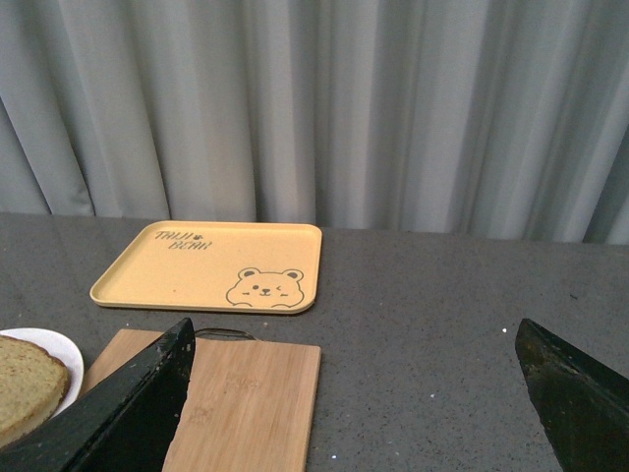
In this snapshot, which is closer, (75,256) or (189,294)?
(189,294)

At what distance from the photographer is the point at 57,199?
72.5 centimetres

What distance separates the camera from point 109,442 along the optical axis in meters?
0.065

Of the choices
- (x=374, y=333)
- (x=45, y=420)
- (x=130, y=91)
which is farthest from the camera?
(x=130, y=91)

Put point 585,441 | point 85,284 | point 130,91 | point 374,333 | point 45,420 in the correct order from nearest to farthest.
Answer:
point 585,441, point 45,420, point 374,333, point 85,284, point 130,91

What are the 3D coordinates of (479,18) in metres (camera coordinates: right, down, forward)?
(0.223, -0.303, 0.527)

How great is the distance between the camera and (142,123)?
64.4 cm

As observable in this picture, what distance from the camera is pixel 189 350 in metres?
0.095

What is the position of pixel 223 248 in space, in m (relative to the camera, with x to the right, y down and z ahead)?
(-0.151, 0.012, 0.648)

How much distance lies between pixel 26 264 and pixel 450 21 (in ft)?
2.423

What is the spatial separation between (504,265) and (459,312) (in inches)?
6.12

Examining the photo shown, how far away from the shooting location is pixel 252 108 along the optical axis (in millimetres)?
652

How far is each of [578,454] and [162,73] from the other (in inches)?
26.78

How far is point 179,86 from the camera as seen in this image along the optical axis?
0.607m

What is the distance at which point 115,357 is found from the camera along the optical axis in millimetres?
428

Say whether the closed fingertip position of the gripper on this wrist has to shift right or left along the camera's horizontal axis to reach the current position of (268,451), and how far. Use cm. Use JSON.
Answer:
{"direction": "left", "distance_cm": 4.7}

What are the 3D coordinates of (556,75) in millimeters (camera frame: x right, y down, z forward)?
(344, -236, 551)

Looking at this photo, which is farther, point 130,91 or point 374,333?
point 130,91

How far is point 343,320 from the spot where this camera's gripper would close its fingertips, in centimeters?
40.6

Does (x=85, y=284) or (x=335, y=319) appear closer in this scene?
(x=335, y=319)

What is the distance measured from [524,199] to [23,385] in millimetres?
714

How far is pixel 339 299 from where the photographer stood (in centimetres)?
53.4

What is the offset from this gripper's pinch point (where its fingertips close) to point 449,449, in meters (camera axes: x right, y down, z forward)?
(0.114, 0.166, 0.250)

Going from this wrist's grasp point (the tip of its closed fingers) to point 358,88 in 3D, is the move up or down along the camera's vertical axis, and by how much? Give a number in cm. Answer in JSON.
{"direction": "up", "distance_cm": 25.9}

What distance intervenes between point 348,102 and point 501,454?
512mm

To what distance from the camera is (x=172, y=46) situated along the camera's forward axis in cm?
57.7

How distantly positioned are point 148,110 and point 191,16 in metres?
0.186
